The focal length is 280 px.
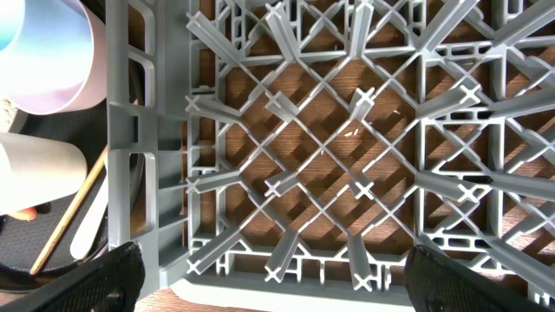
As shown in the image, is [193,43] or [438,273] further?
[193,43]

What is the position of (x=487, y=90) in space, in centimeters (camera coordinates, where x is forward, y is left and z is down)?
(21.8, -16.6, -5.1)

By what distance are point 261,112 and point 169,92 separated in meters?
0.082

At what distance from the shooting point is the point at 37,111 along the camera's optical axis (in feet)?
0.856

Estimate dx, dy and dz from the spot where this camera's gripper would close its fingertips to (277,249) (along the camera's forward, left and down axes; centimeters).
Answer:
(10.5, -0.2, 3.1)

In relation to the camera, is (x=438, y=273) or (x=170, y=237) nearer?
(x=438, y=273)

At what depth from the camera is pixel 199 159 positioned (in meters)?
0.272

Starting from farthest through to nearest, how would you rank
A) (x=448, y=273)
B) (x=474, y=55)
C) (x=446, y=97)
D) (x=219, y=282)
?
(x=219, y=282)
(x=474, y=55)
(x=446, y=97)
(x=448, y=273)

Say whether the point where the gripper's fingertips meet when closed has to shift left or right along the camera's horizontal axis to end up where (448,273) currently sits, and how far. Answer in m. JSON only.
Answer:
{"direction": "right", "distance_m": 0.046}

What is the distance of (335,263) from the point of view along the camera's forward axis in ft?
0.823

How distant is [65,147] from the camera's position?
0.282 meters

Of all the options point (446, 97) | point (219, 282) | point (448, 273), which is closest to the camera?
point (448, 273)

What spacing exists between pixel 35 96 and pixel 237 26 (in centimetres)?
21.2

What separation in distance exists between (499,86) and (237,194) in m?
0.232

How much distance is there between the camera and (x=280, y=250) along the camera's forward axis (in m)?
0.197

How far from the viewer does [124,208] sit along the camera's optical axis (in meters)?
0.190

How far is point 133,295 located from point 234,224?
184mm

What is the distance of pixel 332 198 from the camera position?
0.761ft

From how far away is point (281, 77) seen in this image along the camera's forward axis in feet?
0.847

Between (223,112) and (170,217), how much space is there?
0.112 m

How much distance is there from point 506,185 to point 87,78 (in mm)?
342

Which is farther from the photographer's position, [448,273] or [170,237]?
[170,237]

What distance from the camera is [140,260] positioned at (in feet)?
0.315

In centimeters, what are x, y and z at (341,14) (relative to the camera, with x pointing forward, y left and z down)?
(23.8, -5.6, -12.0)

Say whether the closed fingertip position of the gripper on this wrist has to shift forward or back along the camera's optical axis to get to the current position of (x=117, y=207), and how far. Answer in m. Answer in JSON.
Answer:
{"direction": "forward", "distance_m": 0.092}

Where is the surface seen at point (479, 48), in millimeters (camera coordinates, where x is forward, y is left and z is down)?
(212, -156, -82)

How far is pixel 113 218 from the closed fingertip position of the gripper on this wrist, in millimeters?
142
